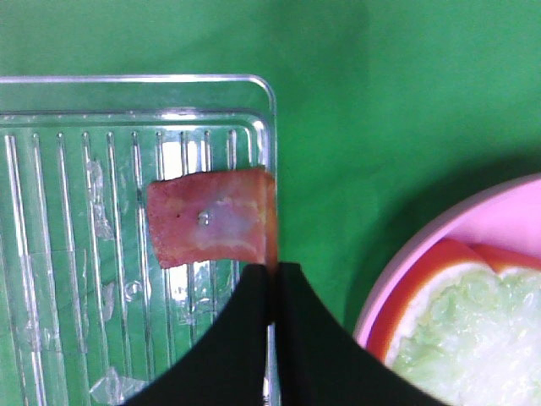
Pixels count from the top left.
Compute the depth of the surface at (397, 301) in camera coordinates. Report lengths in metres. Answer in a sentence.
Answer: The surface at (397, 301) has a depth from the camera of 0.19 metres.
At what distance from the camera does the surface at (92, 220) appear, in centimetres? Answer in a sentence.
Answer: The range from the camera to the surface at (92, 220) is 20 centimetres.
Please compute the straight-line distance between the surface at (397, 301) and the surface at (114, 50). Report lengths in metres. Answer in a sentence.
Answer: The vector from the surface at (397, 301) to the surface at (114, 50) has a length of 0.17 metres.
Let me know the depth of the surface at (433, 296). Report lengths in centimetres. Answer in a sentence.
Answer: The camera is separated from the surface at (433, 296) by 19 centimetres.
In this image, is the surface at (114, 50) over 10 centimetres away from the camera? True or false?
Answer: true
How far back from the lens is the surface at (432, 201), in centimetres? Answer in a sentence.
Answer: The surface at (432, 201) lies at roughly 20 centimetres from the camera.
